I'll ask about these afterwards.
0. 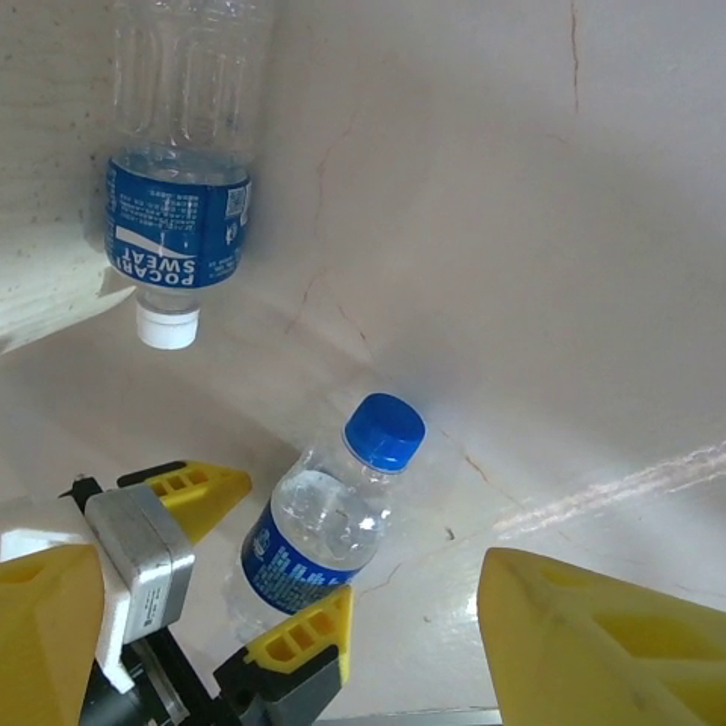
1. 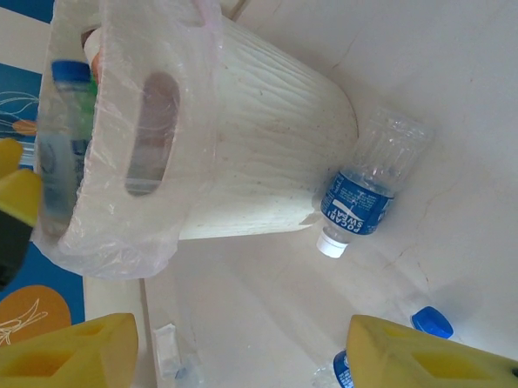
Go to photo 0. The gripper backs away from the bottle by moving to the right.
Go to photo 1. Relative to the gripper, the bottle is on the right.
